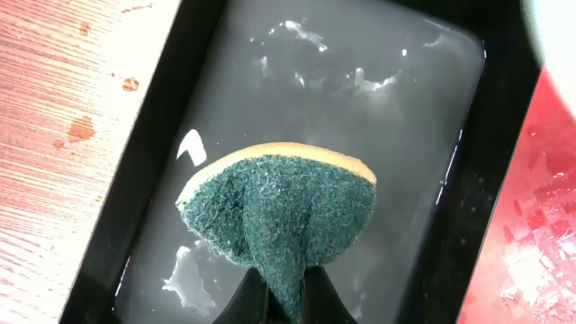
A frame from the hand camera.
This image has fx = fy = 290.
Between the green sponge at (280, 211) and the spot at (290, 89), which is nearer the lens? The green sponge at (280, 211).
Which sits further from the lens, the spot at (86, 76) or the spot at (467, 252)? The spot at (86, 76).
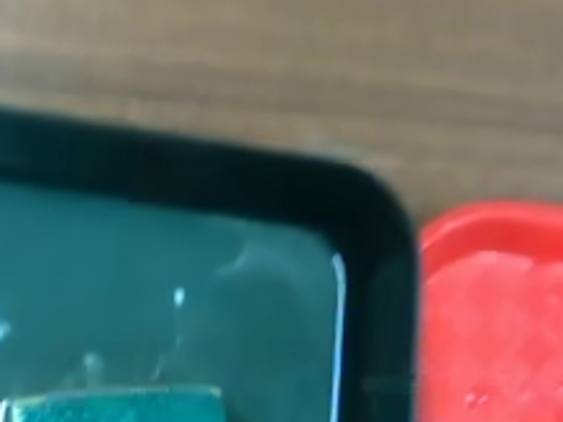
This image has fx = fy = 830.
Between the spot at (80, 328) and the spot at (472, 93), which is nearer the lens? The spot at (80, 328).
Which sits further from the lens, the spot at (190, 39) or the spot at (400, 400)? The spot at (190, 39).
